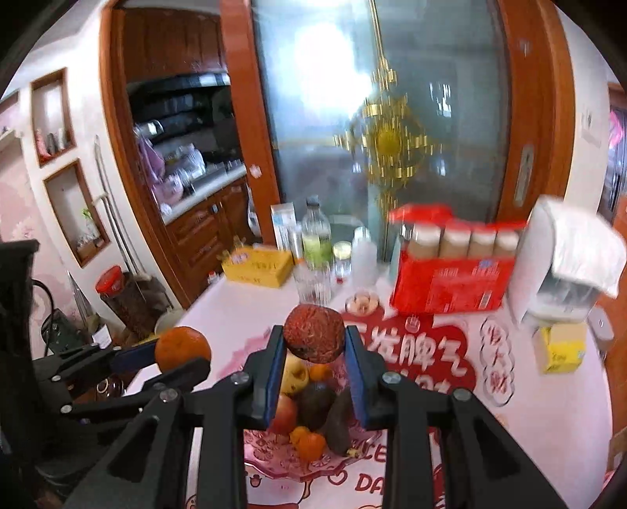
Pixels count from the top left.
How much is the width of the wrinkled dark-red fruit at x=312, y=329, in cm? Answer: 3 cm
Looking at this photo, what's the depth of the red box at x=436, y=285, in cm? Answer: 43 cm
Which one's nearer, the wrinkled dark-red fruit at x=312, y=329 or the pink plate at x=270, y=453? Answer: The wrinkled dark-red fruit
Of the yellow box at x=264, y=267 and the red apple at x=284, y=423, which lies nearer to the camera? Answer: The red apple
